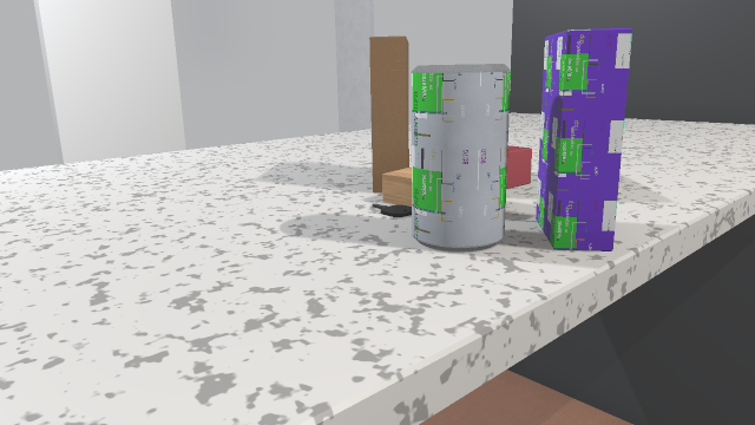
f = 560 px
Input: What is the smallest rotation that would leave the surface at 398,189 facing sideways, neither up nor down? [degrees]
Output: 0 degrees
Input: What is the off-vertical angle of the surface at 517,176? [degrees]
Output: 0 degrees
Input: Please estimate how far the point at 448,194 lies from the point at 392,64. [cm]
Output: 21 cm
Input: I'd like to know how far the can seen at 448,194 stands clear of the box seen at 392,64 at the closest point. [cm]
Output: 13 cm
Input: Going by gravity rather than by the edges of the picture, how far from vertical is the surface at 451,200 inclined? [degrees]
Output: 0 degrees
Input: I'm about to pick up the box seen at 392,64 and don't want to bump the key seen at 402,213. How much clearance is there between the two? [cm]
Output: 5 cm
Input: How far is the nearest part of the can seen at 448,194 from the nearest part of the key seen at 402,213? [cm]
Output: 4 cm
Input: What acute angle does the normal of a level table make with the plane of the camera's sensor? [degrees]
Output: 14 degrees
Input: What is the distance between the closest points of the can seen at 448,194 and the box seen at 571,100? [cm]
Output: 3 cm
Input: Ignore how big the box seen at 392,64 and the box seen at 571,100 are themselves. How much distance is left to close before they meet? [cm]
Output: 15 cm
